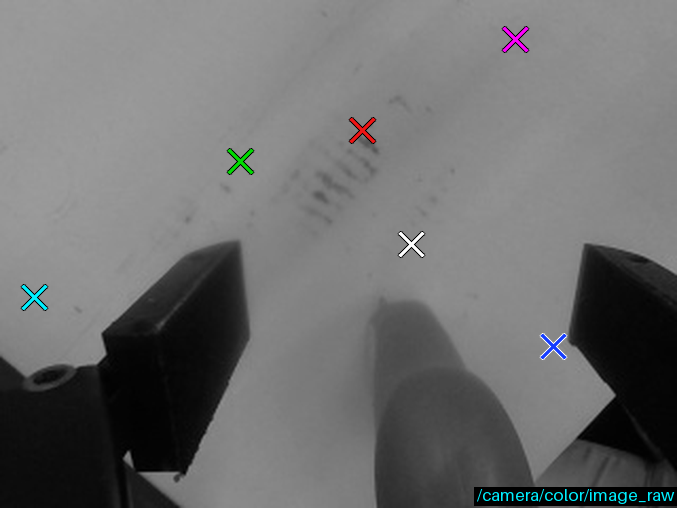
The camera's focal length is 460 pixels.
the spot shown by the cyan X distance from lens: 307 mm
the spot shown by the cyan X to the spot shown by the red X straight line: 238 mm
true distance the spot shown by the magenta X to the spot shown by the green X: 191 mm
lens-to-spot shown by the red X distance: 291 mm
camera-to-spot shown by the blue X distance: 298 mm
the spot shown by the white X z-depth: 296 mm
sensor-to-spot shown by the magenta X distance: 283 mm
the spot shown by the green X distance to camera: 296 mm
